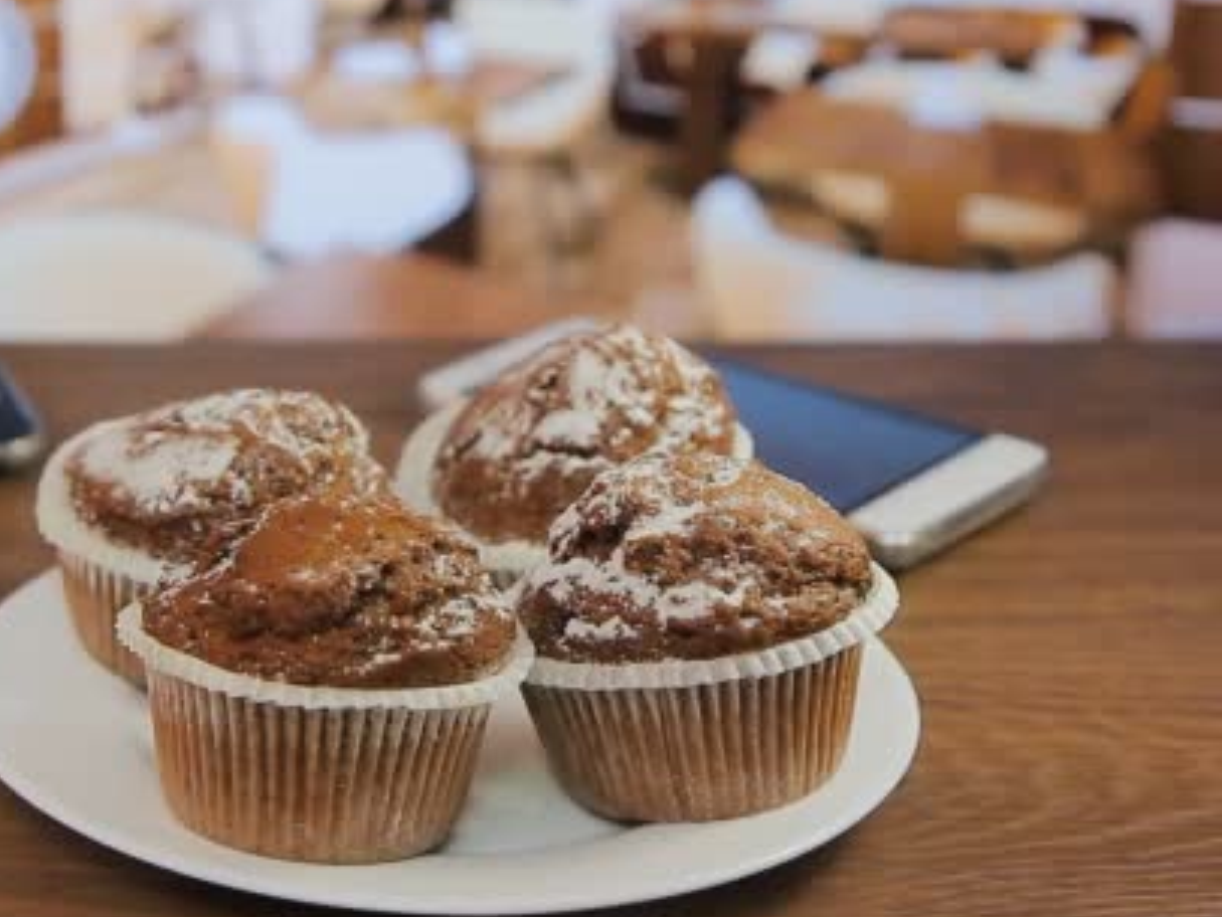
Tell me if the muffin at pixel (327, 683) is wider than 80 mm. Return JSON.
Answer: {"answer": false}
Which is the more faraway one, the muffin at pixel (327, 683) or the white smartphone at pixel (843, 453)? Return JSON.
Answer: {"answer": "white smartphone"}
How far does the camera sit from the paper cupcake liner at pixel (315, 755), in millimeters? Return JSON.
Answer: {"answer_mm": 468}
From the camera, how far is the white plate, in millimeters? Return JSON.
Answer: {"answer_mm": 481}
